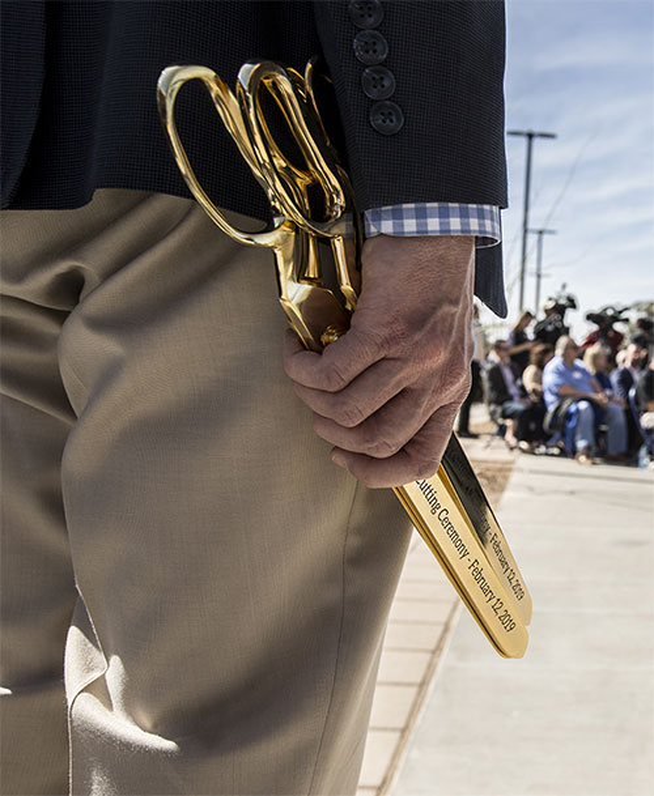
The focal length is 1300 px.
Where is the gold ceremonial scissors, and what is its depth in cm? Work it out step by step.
Location: (331, 307)
Edge pixels: (200, 67), (519, 652)
Span in the image = sqrt((519 - 200)**2 + (652 - 67)**2) = 666 px
Physical span ~ 36.0 cm
Distance = focal length * physical span / span in the image = 1300 * 36.0 / 666 = 70.3 cm
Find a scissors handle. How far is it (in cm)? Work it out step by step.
Location: (237, 135)
Edge pixels: (177, 67), (260, 245)
Span in the image = sqrt((260 - 177)**2 + (245 - 67)**2) = 196 px
Physical span ~ 9.9 cm
Distance = focal length * physical span / span in the image = 1300 * 9.9 / 196 = 65.7 cm
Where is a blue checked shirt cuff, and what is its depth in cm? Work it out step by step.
Location: (436, 221)
Edge pixels: (364, 217), (499, 222)
Span in the image = sqrt((499 - 364)**2 + (222 - 217)**2) = 135 px
Physical span ~ 7.1 cm
Distance = focal length * physical span / span in the image = 1300 * 7.1 / 135 = 68.4 cm
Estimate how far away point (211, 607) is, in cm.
72.6
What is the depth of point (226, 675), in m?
0.73
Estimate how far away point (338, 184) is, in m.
0.69
